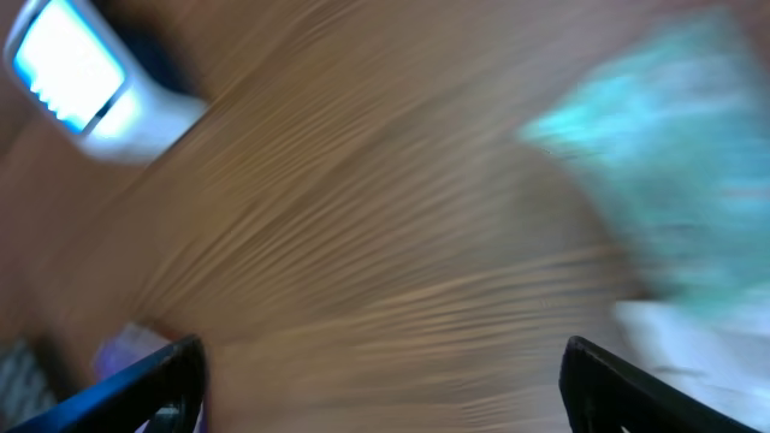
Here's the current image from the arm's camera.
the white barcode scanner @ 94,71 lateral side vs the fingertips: left
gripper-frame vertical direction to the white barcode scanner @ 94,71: up
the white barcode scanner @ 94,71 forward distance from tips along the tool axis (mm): 267
